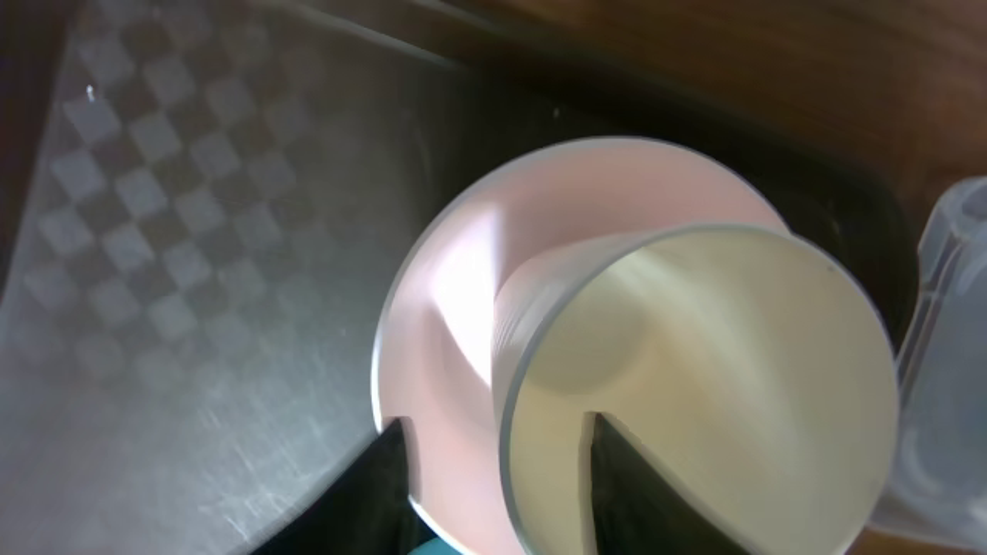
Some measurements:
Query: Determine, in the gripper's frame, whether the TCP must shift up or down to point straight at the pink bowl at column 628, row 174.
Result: up
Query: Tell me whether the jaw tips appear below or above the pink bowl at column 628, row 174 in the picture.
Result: below
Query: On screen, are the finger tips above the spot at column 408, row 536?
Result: yes
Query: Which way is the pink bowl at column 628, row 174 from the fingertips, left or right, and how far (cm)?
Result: right 4 centimeters
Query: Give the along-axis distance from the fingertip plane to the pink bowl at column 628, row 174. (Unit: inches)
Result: 3 inches
